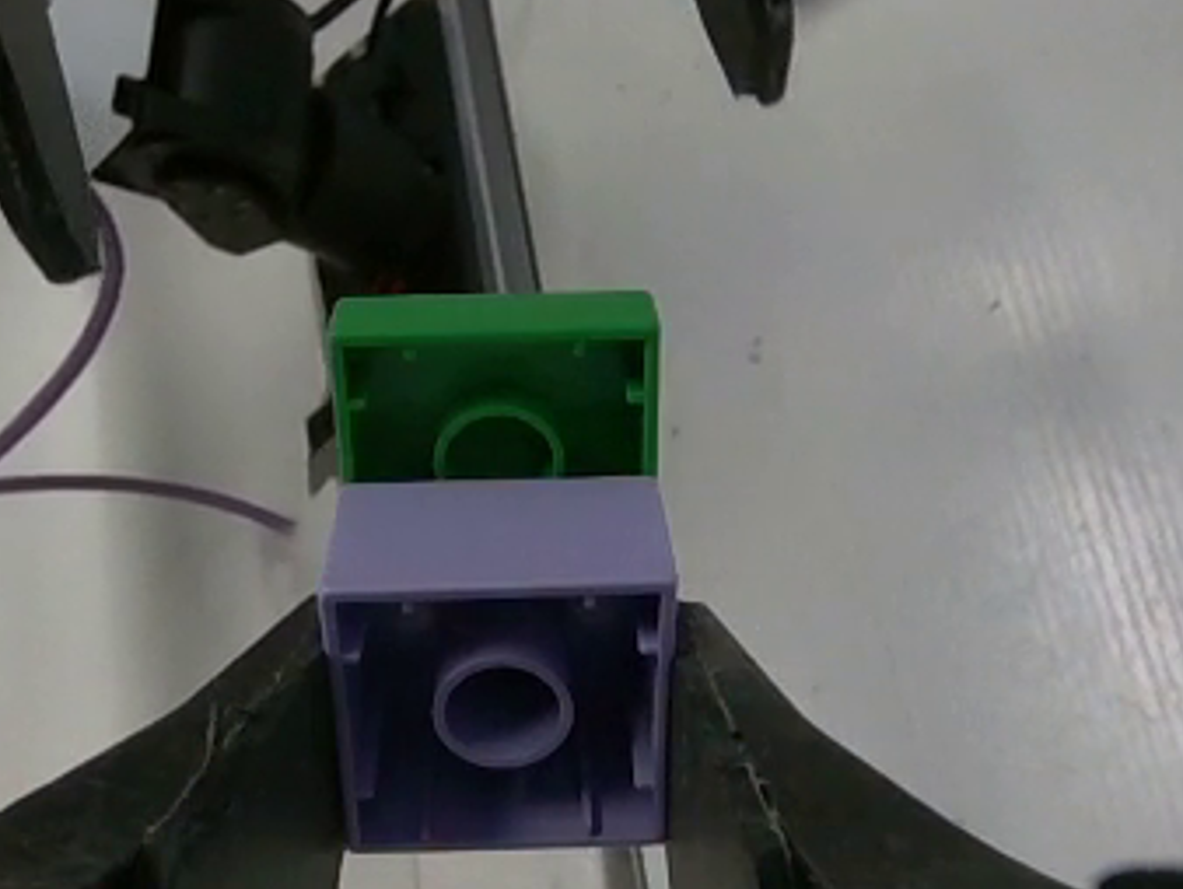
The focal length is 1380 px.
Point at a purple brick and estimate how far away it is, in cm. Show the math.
Pixel: (498, 610)
Endpoints: (494, 484), (504, 845)
Apparent span = sqrt((504 - 494)^2 + (845 - 484)^2) = 361 px
Physical span: about 3.6 cm
Depth = focal length * physical span / apparent span = 1380 * 3.6 / 361 = 13.8 cm
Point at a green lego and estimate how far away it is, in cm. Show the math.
Pixel: (449, 383)
Endpoints: (334, 388), (656, 388)
Apparent span = 656 - 334 = 322 px
Physical span: about 3.2 cm
Depth = focal length * physical span / apparent span = 1380 * 3.2 / 322 = 13.7 cm
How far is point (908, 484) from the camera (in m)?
0.41
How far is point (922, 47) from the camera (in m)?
0.44
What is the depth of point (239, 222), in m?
0.52
